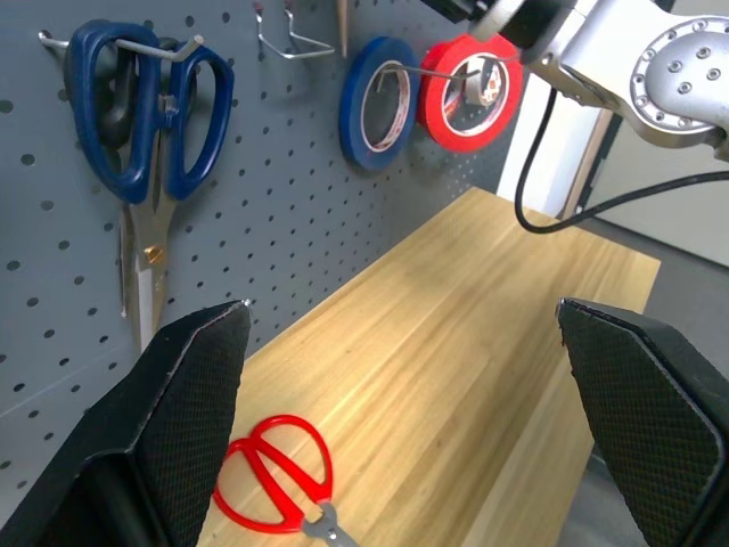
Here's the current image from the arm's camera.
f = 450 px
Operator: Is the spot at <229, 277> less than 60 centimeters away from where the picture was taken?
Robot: yep
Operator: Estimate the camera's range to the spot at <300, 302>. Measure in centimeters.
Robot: 44 centimeters
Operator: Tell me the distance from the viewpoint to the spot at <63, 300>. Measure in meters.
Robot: 0.24 meters
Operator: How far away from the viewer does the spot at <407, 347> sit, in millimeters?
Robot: 434 millimeters
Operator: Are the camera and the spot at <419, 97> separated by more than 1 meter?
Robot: nope
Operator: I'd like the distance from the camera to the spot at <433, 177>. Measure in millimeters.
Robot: 569 millimeters
